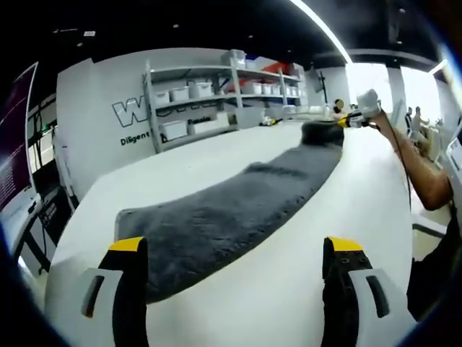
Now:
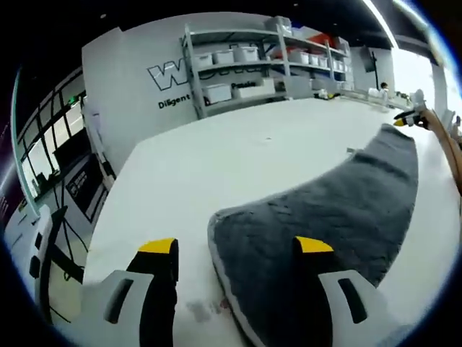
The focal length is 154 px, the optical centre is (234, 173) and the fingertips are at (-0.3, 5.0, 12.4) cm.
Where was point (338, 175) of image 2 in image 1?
[224, 184]
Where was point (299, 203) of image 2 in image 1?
[181, 204]
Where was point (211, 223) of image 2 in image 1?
[116, 221]
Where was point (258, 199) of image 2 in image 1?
[154, 204]
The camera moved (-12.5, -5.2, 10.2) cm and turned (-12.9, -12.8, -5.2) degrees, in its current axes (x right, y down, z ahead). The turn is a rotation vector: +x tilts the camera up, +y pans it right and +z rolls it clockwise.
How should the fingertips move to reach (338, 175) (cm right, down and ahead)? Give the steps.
Match in image 1: (224, 184)
Lens distortion: too large to triangulate
Depth: about 22.0 cm
Right of the camera: about 17.8 cm
Down from the camera: about 0.3 cm
Offset = (right, down, depth) - fingertips = (17.8, 0.3, 22.0) - (-0.3, 5.0, 12.4) = (18.1, -4.7, 9.6) cm
Between the fingers? no
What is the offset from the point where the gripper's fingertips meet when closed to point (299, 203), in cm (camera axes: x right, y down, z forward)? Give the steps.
Match in image 1: (181, 204)
Lens distortion: too large to triangulate
Depth: about 18.9 cm
Right of the camera: about 8.8 cm
Down from the camera: about 4.0 cm
Offset = (right, down, depth) - fingertips = (8.8, 4.0, 18.9) - (-0.3, 5.0, 12.4) = (9.1, -1.0, 6.5) cm
Between the fingers? no
